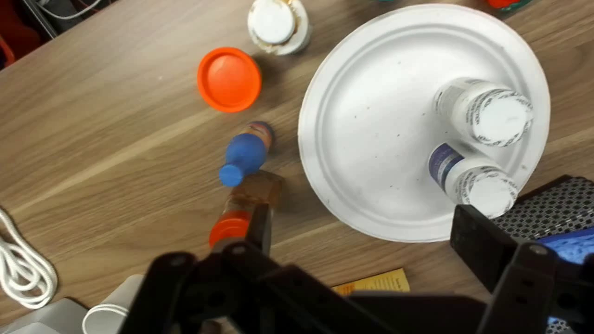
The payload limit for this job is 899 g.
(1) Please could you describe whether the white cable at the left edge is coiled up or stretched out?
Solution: The white cable is coiled up in a bundle.
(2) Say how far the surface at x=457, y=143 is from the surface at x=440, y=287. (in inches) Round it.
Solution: ~7 inches.
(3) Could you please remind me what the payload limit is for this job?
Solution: The payload limit for this job is 899 g.
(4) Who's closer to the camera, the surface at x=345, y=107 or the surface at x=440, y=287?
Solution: The surface at x=345, y=107.
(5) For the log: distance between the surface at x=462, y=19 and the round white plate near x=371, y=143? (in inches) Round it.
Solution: ~5 inches.
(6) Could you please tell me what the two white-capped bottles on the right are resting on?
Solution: The two white-capped bottles are on the round white plate.
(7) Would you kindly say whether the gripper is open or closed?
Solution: It is open.
